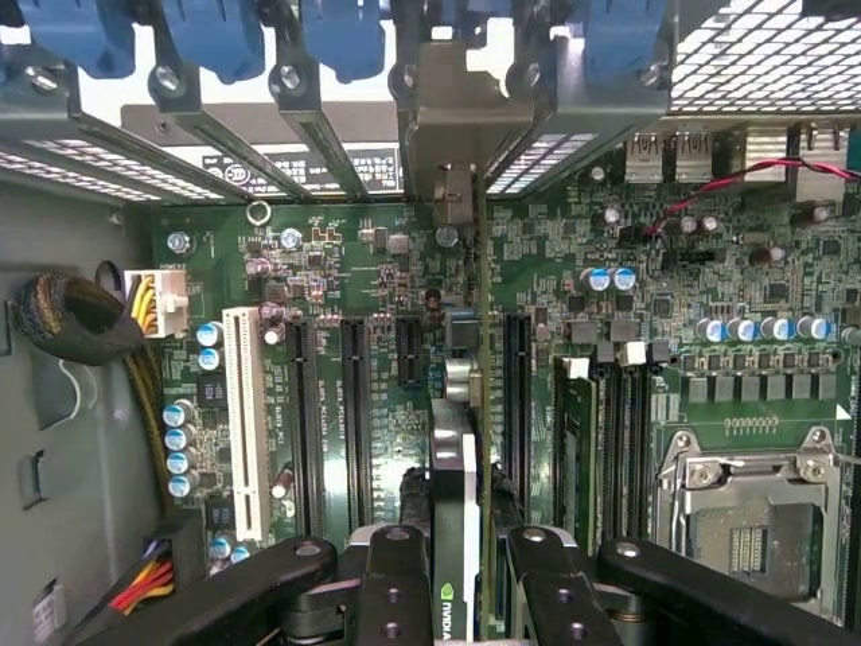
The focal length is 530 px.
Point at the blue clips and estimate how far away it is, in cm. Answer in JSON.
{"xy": [214, 35], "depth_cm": 7.7}
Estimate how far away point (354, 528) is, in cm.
20.9
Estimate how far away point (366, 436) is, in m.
0.21
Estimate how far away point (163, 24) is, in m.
0.09
